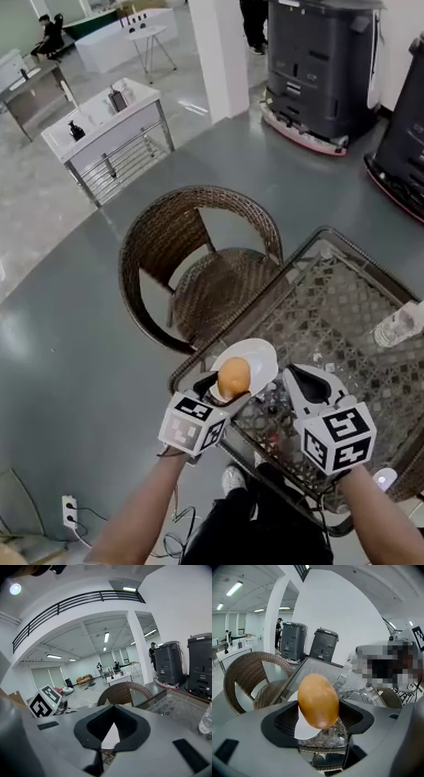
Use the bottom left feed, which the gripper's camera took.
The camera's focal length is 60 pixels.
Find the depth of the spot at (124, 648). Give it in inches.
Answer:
184.2
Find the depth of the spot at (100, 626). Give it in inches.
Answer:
91.3
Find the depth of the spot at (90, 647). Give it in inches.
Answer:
167.1
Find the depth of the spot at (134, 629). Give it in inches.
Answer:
57.8
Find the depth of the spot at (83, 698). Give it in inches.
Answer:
109.8
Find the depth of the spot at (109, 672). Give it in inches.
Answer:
148.0
